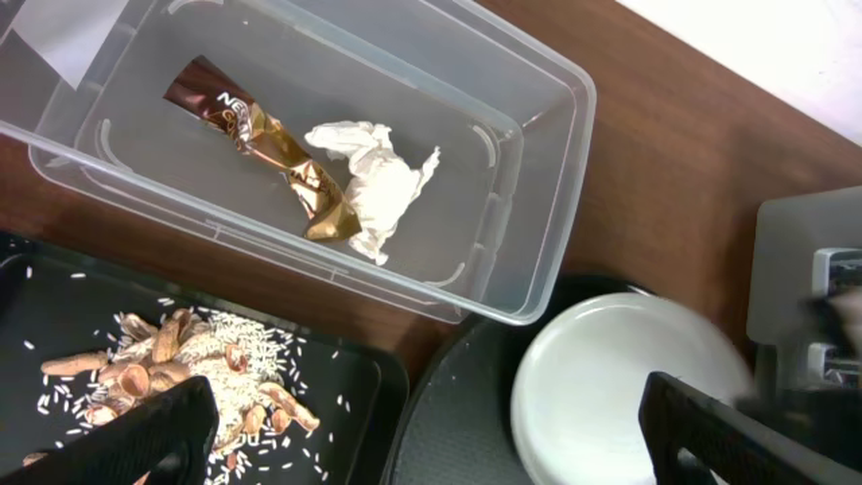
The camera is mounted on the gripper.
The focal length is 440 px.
Relative to the gripper, where exactly is the brown-gold snack wrapper @ (205,93): left/right, above/below, ahead/behind in meters?
Answer: left: 0.143 m, up: 0.036 m, forward: 0.218 m
Operator question: is the tray @ (58,307) to the gripper's left in this view? (Y/N)
Answer: Y
How far ahead of the fingertips, along the approach axis, is the tray @ (58,307) in meters?
Answer: around 0.150 m
